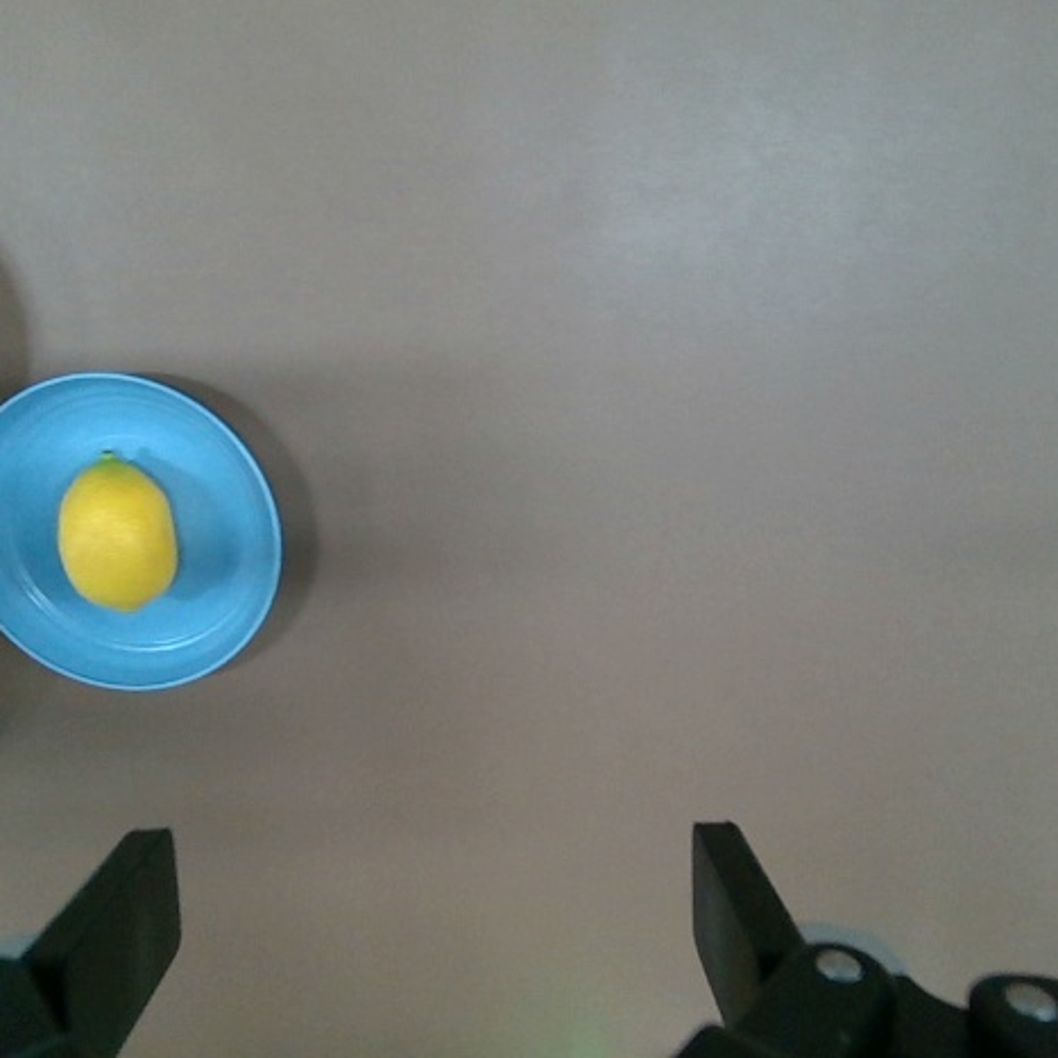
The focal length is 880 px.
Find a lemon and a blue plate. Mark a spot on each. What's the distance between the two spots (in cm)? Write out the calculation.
Lemon: pixel (114, 519), depth ≈ 48.3 cm
Blue plate: pixel (53, 429), depth ≈ 52.1 cm
Difference across the image ≈ 7.6 cm
Depth difference = 52.1 - 48.3 = 3.8 cm
Straight-line distance = √(difference across the image² + depth difference²) = √(7.6² + 3.8²) = 8.5 cm
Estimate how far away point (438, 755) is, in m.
0.584
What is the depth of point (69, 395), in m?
0.510
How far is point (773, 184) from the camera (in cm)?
48.3
